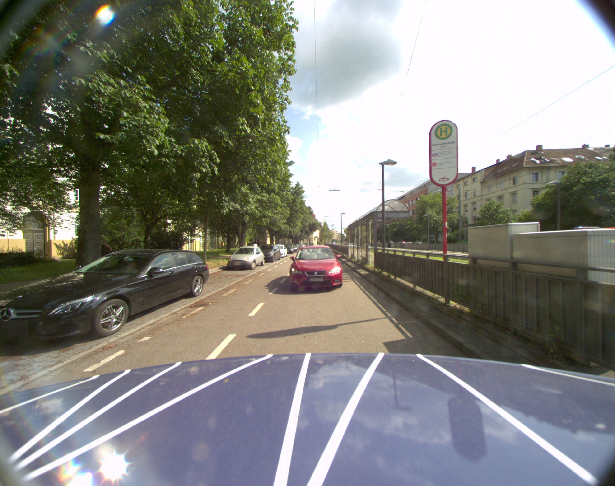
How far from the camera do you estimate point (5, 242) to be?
18.2 metres

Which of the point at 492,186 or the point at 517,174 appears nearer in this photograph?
the point at 517,174

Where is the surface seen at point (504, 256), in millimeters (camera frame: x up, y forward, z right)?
(-147, 2875, 2607)

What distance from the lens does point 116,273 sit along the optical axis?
5.62 metres

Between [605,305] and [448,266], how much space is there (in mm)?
2578

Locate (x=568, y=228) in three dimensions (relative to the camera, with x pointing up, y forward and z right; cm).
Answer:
(180, 2361, 2842)

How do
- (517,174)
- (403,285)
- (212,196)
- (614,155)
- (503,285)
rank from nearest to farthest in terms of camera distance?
(503,285) → (403,285) → (212,196) → (614,155) → (517,174)

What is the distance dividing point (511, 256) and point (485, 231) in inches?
1184

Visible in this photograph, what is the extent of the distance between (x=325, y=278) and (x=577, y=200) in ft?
90.8

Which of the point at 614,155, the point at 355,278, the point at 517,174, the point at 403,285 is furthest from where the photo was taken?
the point at 517,174

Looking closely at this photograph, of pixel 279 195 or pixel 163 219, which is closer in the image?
pixel 163 219

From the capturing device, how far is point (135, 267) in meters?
5.65

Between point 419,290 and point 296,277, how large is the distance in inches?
140

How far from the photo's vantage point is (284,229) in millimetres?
30682

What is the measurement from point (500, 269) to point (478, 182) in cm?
6491

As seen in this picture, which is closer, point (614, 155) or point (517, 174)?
point (614, 155)

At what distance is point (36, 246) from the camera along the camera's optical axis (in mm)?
20597

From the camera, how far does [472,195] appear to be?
2159 inches

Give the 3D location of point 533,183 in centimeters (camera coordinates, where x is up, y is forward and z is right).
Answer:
(1170, 4110, 4284)

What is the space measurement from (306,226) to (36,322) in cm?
6157

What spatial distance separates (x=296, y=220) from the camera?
129ft

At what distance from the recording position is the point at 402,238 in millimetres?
68187

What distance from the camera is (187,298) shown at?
6.35 metres
